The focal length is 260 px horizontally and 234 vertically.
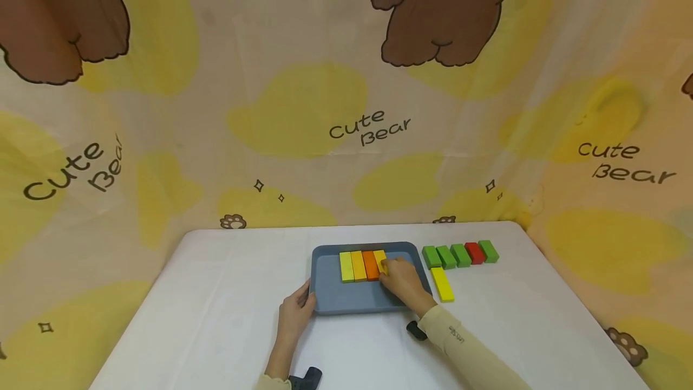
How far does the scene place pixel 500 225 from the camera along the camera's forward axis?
78.3cm

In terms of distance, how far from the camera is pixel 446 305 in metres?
0.574

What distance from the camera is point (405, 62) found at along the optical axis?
1.604ft

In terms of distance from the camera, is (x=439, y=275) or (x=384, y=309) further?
(x=439, y=275)

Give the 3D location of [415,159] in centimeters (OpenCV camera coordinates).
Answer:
(16.2, -9.6, 63.8)

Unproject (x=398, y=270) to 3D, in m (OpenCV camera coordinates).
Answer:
(0.103, 0.179, 0.544)

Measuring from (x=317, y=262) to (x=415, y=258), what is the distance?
253 mm

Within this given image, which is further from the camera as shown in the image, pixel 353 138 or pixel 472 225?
pixel 472 225

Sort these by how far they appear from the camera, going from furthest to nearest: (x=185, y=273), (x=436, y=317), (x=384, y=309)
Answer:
(x=185, y=273) → (x=384, y=309) → (x=436, y=317)

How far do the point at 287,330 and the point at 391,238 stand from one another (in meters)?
0.365

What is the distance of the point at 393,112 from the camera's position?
557 millimetres

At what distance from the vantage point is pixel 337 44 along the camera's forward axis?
462 millimetres

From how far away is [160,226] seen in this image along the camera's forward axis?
0.640 meters

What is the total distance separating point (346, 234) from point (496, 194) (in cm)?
45.9

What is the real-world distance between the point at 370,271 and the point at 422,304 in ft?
0.559

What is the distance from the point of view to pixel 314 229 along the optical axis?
0.772 metres

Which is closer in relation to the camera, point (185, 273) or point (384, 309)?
point (384, 309)

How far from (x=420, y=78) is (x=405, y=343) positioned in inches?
23.18

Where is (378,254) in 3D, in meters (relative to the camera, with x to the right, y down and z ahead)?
(0.075, 0.178, 0.679)

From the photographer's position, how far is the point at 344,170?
64.9 centimetres

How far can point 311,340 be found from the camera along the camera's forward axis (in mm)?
523

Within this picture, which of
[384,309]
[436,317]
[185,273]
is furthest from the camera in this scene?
[185,273]

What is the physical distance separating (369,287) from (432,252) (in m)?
0.197
